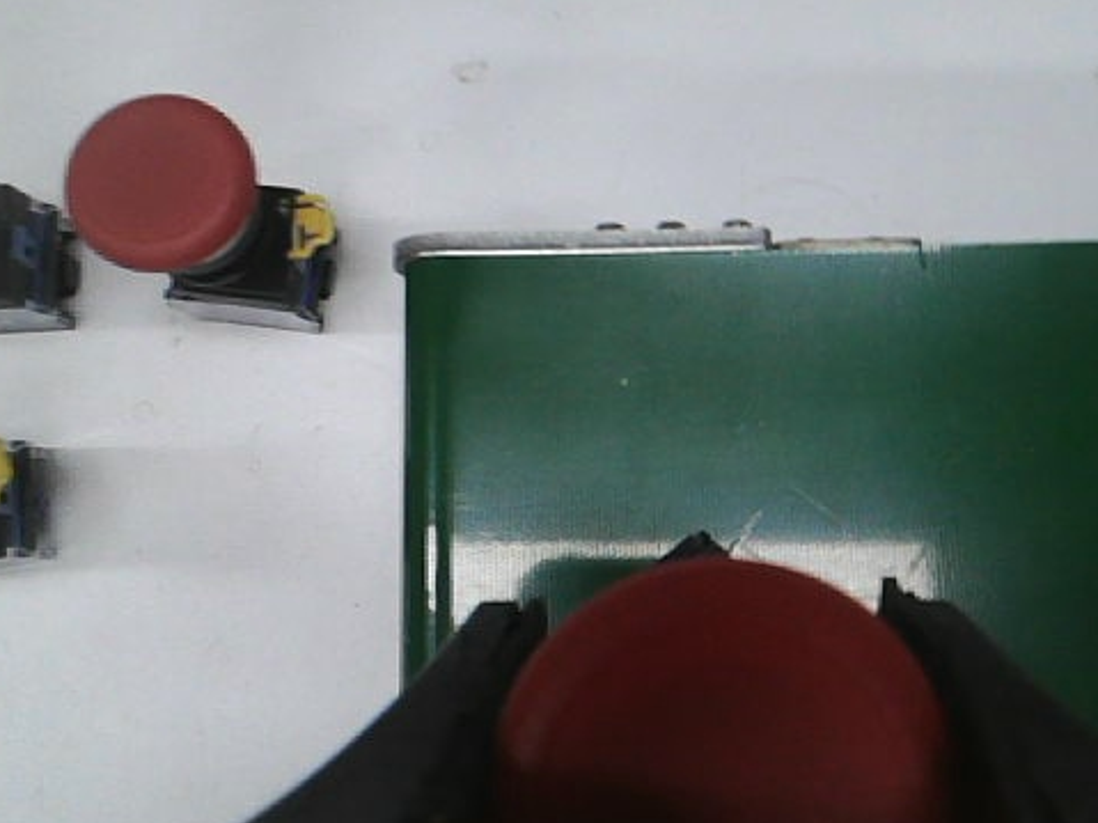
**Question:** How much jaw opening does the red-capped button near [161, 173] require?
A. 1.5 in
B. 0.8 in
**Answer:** A. 1.5 in

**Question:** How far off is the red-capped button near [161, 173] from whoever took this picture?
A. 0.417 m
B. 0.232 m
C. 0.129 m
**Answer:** B. 0.232 m

